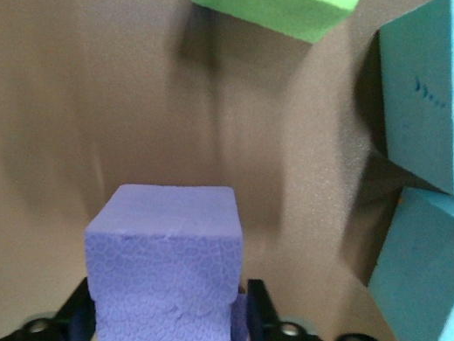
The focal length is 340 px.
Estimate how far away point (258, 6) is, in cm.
12.7
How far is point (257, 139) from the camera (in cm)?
16.8
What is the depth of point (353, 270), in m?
0.176
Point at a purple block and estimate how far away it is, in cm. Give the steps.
Location: (164, 291)
Edges: (87, 275), (239, 279)
Size in the image = sqrt((239 - 87)^2 + (279 - 275)^2) = 152 px
Physical size: about 5.7 cm
Depth = focal length * physical size / size in the image = 340 * 5.7 / 152 = 12.8 cm
